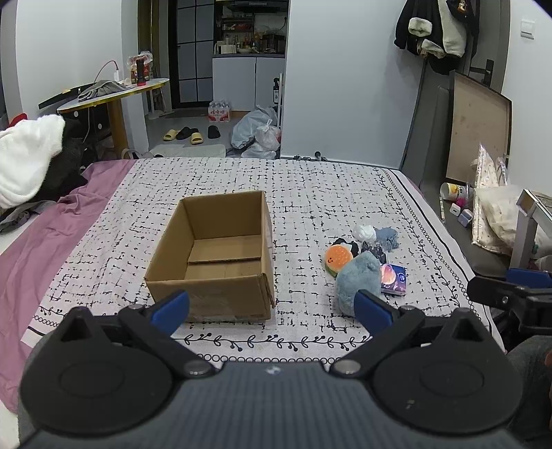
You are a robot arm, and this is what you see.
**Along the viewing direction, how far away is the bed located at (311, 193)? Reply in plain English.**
Estimated at 65.6 centimetres.

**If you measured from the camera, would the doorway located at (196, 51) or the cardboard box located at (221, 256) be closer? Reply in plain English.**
The cardboard box is closer to the camera.

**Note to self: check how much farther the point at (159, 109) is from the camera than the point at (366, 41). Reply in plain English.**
It's 173.2 centimetres deeper.

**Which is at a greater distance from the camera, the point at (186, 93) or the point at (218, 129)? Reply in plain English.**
The point at (186, 93).

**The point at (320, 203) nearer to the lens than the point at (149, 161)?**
Yes.

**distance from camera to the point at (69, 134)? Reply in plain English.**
That's 60.6 centimetres.

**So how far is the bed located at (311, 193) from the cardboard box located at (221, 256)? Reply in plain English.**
Close to 31.5 centimetres.

